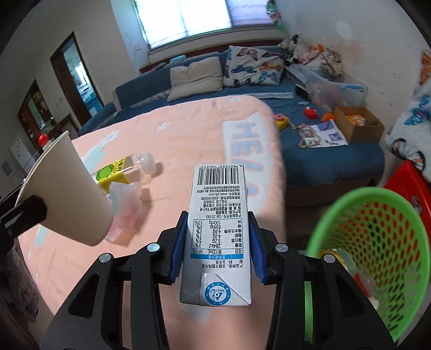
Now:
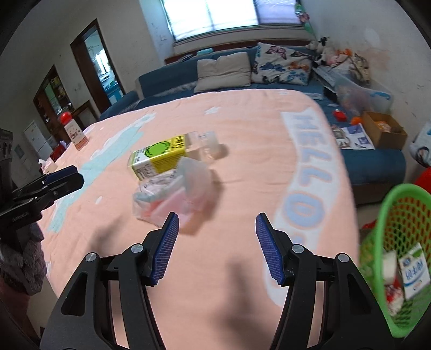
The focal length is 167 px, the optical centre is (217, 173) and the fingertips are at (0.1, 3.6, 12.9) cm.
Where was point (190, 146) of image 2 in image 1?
[128, 169]
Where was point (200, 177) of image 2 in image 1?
[127, 198]
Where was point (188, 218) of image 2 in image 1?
[121, 232]
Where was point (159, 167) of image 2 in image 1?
[106, 188]
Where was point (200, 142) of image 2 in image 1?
[136, 165]
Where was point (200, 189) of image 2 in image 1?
[129, 208]
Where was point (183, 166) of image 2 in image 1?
[113, 190]
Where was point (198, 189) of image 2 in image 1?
[128, 208]
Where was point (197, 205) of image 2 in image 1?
[127, 221]
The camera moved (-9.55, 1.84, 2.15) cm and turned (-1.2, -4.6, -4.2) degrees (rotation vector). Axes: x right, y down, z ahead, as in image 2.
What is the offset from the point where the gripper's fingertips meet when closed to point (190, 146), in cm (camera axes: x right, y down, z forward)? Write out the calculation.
In image 1: (128, 169)
Lens distortion: too large to triangulate
Depth by eye ≈ 26.1 cm
Right of the camera = (x − centre x) × depth / focal length = (190 − 217) × 26.1 / 167 = -4.2 cm
Down from the camera = (y − centre y) × depth / focal length = (146 − 173) × 26.1 / 167 = -4.2 cm
From the fingertips = (right, down, depth) − fingertips = (-4.2, -4.2, 26.1) − (0.1, 3.6, 12.9) = (-4.3, -7.8, 13.2) cm
Between the fingers? no
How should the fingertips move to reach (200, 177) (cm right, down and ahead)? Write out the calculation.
In image 1: (127, 198)
Lens distortion: too large to triangulate
Depth by eye ≈ 21.1 cm
Right of the camera = (x − centre x) × depth / focal length = (200 − 217) × 21.1 / 167 = -2.1 cm
Down from the camera = (y − centre y) × depth / focal length = (177 − 173) × 21.1 / 167 = 0.5 cm
From the fingertips = (right, down, depth) − fingertips = (-2.1, 0.5, 21.1) − (0.1, 3.6, 12.9) = (-2.2, -3.1, 8.2) cm
Between the fingers? no
